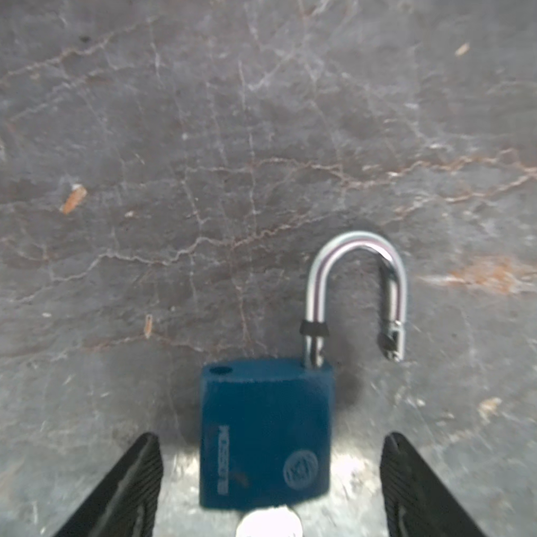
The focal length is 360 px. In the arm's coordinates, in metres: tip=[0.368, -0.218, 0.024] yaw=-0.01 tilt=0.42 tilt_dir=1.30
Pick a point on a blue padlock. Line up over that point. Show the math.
Blue padlock: pixel (262, 413)
Where the gripper would land: (264, 455)
Error right in the picture ≈ -0.001 m
Error up in the picture ≈ 0.011 m
Picture right, in the arm's axes = (cos(yaw), sin(yaw)) = (cos(-0.01), sin(-0.01)) = (1.000, -0.010)
Picture up, in the arm's axes = (-sin(yaw), cos(yaw)) = (0.010, 1.000)
Move = error right × picture right + error up × picture up = -0.001 × (1.000, -0.010) + 0.011 × (0.010, 1.000) = (-0.001, 0.011) m
Goal = tip + move = (0.368, -0.218) + (-0.001, 0.011) = (0.367, -0.207) m
Length of the move = √((-0.001)² + 0.011²) = 0.011 m
Already lined up (within 0.02 m)? 0.011 < 0.02, so yes
